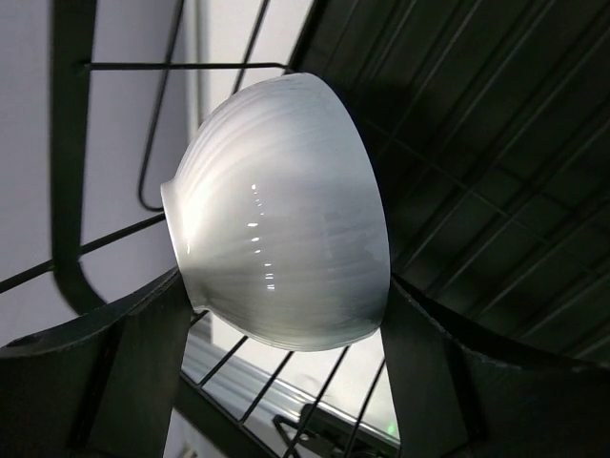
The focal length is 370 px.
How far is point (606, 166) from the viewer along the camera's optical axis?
0.197 meters

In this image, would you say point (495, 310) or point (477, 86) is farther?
point (495, 310)

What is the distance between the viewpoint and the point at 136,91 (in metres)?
0.319

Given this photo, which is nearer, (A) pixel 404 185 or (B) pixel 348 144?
(B) pixel 348 144

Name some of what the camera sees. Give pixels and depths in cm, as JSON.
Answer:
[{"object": "white bowl", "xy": [276, 218], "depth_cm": 11.2}]

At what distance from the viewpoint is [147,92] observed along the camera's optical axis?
32.9 centimetres

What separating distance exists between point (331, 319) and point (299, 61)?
182 mm

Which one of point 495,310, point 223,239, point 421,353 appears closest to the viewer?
point 421,353

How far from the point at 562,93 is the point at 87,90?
0.222 meters

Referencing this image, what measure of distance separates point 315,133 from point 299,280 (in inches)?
1.80

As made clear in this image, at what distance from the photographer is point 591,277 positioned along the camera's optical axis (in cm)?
21.9

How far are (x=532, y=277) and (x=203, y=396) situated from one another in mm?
207

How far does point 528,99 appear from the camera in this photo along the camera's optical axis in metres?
0.200

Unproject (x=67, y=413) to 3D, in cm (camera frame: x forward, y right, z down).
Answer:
(6.4, -4.1, 3.2)

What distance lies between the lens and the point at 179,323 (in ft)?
0.404

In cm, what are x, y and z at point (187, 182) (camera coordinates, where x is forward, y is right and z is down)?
(12.9, -4.0, -1.7)

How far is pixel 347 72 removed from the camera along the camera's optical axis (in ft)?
0.759

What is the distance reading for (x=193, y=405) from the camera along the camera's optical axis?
174mm
